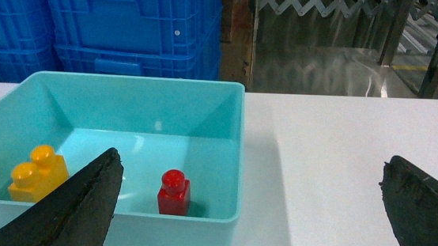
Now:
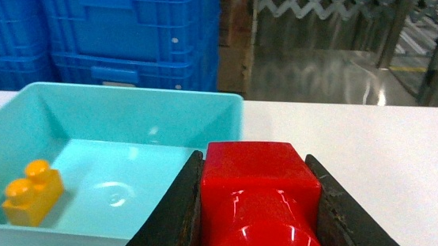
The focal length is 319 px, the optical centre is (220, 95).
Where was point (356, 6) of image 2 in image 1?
[357, 4]
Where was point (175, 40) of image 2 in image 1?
[178, 33]
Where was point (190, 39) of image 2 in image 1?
[192, 32]
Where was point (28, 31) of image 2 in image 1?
[32, 23]
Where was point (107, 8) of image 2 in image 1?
[110, 0]
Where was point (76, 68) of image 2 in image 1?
[79, 61]
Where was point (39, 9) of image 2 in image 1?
[43, 2]
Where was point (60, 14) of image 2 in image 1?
[64, 7]
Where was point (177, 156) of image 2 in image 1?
[180, 144]
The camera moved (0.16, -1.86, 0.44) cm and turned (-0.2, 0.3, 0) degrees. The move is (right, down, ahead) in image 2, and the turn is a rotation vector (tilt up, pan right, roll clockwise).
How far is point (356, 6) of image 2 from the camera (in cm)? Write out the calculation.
Match in image 1: (357, 4)
Lens distortion: small
Without the rotation = (357, 4) rotated by (0.2, -0.3, 0) degrees = (355, 3)
Shift in y = 3 - 6 = -3 px, too small to triangulate
Depth ~ 146.5 cm
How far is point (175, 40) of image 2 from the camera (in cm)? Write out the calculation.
Match in image 1: (178, 33)
Lens distortion: small
Without the rotation = (178, 33) rotated by (0.2, -0.3, 0) degrees = (176, 32)
Shift in y = 32 - 40 = -8 px, too small to triangulate
Depth ~ 63.0 cm
